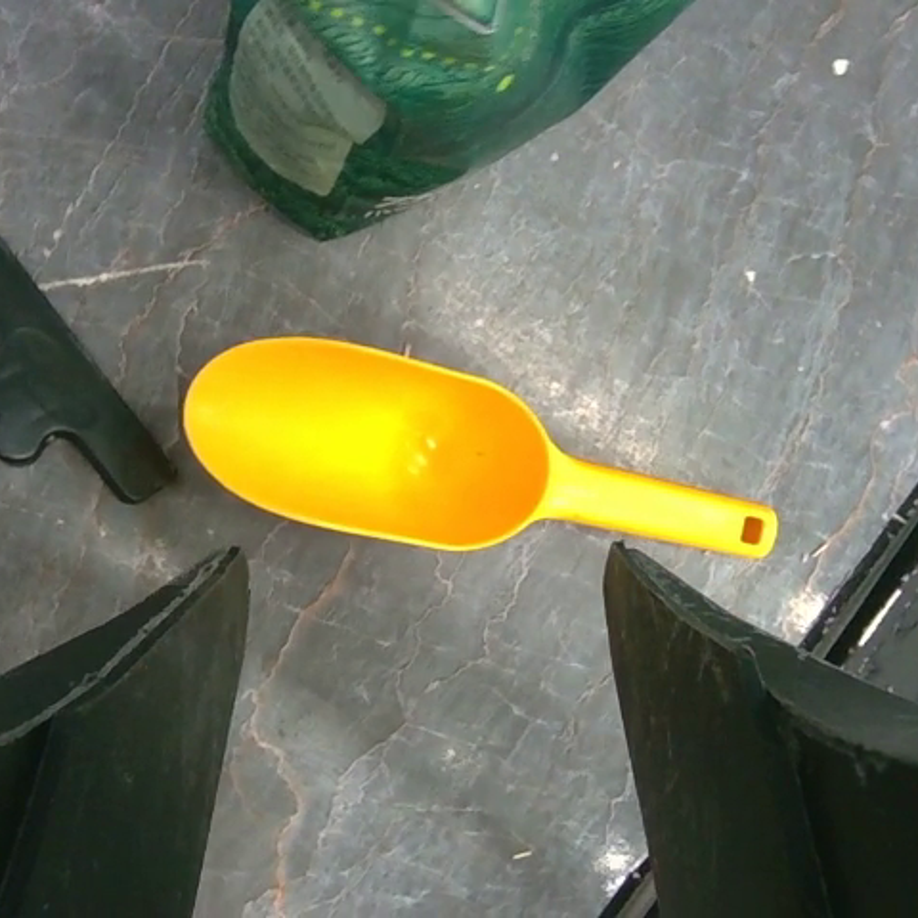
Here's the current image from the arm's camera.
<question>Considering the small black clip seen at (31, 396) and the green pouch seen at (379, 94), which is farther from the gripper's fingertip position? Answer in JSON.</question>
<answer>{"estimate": "small black clip"}</answer>
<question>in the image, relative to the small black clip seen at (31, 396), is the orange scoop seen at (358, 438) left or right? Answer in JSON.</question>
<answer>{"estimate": "right"}</answer>
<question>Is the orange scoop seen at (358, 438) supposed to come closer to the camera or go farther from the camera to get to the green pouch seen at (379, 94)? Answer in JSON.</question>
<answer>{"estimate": "closer"}</answer>
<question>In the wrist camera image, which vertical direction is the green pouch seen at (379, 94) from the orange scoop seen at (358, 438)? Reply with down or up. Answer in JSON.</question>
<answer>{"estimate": "up"}</answer>
